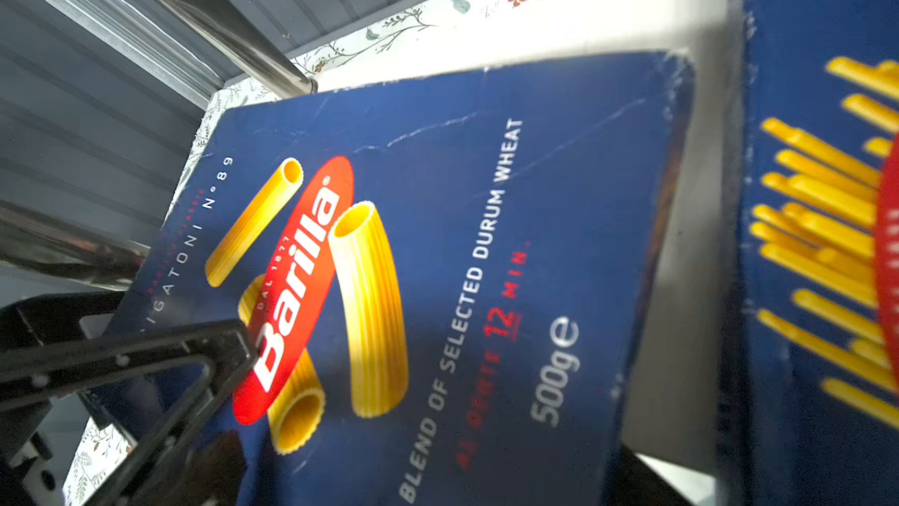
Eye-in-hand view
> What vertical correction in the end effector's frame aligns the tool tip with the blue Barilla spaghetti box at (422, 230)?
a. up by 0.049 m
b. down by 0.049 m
a
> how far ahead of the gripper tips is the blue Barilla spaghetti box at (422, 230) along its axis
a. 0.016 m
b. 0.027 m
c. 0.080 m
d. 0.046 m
b
